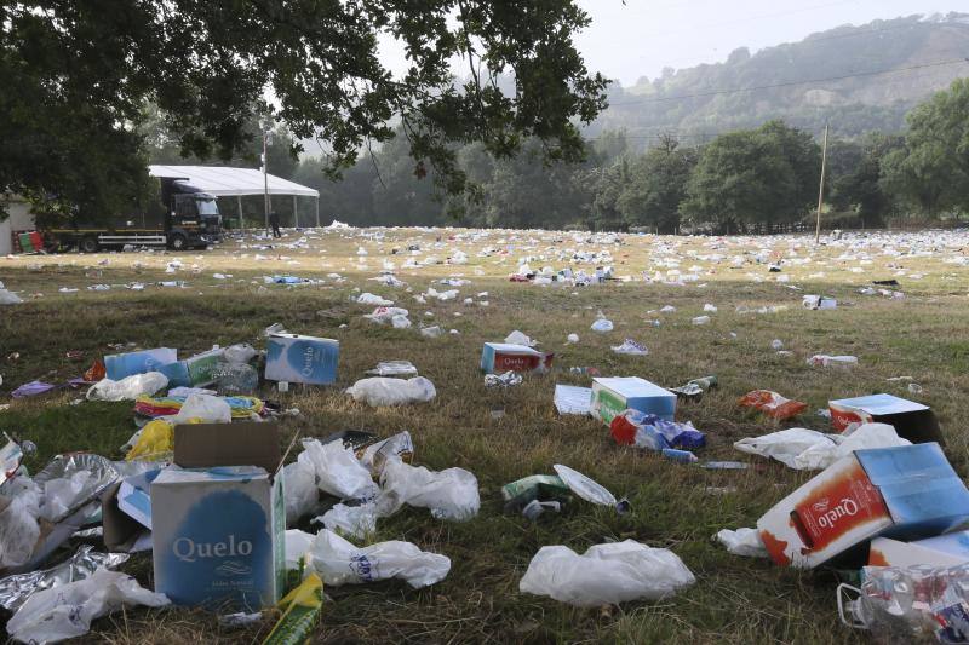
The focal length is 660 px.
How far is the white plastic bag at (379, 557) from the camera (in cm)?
185.4
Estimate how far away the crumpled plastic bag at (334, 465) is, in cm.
243.0
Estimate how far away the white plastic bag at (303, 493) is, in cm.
231.1
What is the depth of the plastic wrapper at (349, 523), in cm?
216.6
